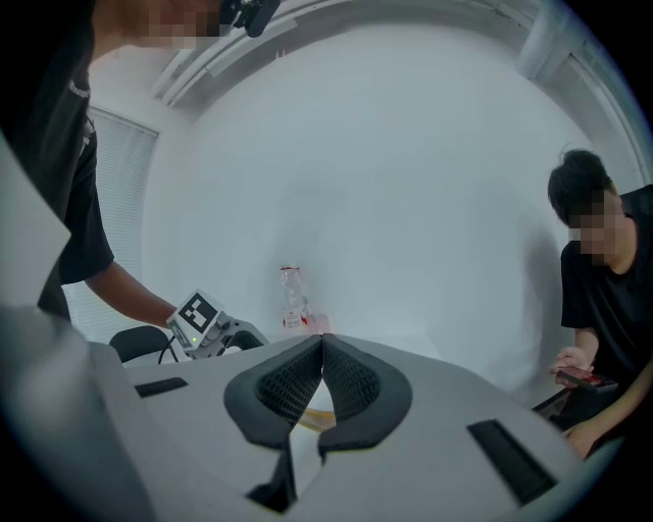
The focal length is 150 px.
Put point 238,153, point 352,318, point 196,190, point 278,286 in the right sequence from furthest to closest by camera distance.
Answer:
point 196,190 → point 238,153 → point 278,286 → point 352,318

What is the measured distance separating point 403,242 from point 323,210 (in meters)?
0.292

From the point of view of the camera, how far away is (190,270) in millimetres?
818

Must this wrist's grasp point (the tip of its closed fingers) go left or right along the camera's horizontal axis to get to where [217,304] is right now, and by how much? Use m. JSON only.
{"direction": "left", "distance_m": 0.188}

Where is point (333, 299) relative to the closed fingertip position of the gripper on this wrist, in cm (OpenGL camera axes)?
(3.6, -9.3, -42.6)

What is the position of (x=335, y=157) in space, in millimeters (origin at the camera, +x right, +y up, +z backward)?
(38, 381, -521)

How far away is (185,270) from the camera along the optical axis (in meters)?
0.841

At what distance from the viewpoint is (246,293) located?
25.81 inches

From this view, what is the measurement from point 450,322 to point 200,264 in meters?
1.233

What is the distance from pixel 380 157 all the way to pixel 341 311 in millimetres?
565

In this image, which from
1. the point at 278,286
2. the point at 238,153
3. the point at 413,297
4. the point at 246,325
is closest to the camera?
the point at 246,325

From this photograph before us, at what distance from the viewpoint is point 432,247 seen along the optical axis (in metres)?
0.430

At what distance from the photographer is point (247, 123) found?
2.219 feet

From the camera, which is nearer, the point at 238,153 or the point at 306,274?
the point at 306,274

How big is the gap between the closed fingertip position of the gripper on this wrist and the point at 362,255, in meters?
0.419

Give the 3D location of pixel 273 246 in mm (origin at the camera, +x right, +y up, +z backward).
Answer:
(-206, 48, -603)

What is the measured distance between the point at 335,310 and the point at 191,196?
1.182m

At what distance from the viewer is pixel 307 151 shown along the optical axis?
1.825ft

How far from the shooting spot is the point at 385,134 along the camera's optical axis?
461mm

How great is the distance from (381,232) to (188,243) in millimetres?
1144

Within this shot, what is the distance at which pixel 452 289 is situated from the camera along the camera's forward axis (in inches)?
16.14

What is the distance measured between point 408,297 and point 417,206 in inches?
11.67

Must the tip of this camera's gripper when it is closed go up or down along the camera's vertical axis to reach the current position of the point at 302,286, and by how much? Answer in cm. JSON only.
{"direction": "down", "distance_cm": 5.5}

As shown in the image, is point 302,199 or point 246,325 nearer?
point 246,325

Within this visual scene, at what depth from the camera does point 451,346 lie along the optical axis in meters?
0.404

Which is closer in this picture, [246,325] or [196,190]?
[246,325]

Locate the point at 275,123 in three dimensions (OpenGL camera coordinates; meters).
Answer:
(-0.246, 0.676, -0.609)
